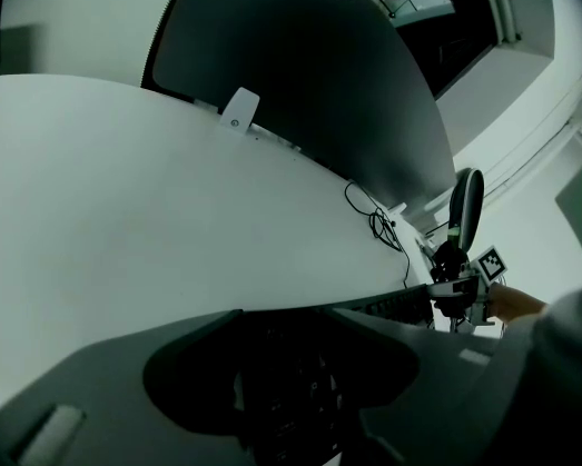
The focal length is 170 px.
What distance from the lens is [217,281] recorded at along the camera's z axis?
0.356 feet

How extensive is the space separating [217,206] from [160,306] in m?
0.091

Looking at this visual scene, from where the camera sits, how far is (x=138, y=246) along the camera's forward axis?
86 mm

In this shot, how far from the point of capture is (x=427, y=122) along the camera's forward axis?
248mm

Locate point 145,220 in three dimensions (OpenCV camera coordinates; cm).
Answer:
(-10.3, -0.8, 9.5)

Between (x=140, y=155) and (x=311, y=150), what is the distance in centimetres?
26.7

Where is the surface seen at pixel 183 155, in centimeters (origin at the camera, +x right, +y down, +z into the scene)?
(-10.9, -7.9, 14.3)

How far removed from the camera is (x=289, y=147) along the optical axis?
0.969 ft

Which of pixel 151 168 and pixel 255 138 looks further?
pixel 255 138

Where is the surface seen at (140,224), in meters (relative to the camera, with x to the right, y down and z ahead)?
(-0.104, -0.006, 0.092)

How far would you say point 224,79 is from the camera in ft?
0.536

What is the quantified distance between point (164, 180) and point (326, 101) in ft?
0.807

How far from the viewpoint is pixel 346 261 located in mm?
215

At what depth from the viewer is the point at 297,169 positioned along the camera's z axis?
268 millimetres

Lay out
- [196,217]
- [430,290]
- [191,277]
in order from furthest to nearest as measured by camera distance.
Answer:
[430,290], [196,217], [191,277]

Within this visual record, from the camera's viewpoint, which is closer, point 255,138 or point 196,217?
point 196,217

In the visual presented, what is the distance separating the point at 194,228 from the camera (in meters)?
0.117

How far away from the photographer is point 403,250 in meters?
0.418

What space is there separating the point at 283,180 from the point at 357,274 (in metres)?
0.163

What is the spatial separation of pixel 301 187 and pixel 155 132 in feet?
0.652

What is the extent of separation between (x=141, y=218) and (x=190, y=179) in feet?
0.191

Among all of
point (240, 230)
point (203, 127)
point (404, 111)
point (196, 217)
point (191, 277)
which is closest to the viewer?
point (191, 277)

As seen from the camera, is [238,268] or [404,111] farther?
[404,111]
